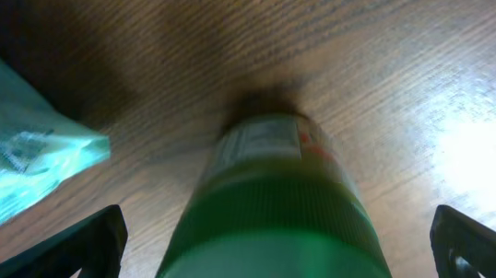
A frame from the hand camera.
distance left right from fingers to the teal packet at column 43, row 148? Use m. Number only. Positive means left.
0.095
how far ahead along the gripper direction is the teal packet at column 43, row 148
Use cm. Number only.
3.0
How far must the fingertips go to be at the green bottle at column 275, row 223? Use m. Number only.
0.030
